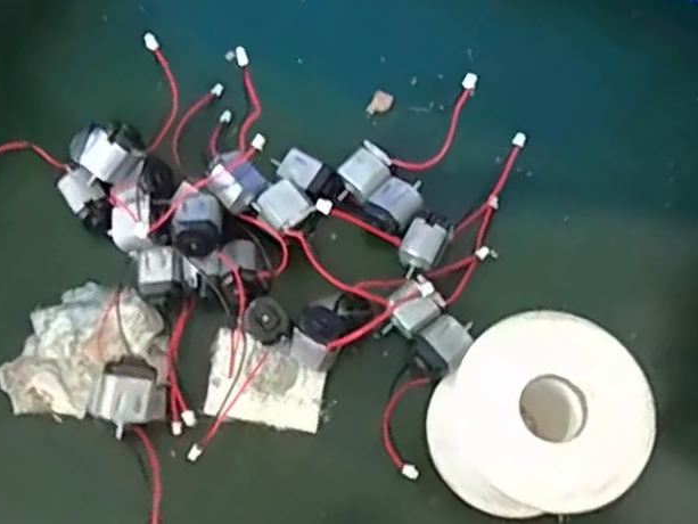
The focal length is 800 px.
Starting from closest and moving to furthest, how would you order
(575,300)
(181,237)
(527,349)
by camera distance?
(527,349) < (181,237) < (575,300)

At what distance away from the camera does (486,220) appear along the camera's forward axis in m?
0.345

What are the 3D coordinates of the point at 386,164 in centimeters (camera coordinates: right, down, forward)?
(1.6, -4.1, 34.1)

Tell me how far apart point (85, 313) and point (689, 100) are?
11.31 inches

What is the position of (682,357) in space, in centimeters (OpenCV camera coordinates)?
(13.7, 3.9, 33.6)

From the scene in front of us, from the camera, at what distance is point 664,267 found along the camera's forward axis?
349mm

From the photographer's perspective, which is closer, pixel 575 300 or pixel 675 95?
pixel 575 300

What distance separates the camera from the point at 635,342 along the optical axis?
0.338 meters

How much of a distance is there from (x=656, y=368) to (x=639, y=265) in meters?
0.044

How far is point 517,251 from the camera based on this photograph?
0.349 meters

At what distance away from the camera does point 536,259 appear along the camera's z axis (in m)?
0.349

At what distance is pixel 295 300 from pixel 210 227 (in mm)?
54

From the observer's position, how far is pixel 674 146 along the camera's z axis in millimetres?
369

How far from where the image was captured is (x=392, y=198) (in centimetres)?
33.4

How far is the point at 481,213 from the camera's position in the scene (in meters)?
0.346

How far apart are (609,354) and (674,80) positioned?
0.173 m

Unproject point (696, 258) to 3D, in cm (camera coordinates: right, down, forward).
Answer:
(14.8, -0.2, 35.0)

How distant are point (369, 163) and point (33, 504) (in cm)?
33.4

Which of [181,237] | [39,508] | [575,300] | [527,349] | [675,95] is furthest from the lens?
[39,508]

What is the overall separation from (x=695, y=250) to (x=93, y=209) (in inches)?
10.10

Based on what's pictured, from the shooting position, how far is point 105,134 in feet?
1.029

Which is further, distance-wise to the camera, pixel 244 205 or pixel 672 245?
pixel 672 245

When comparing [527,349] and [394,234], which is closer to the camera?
[527,349]
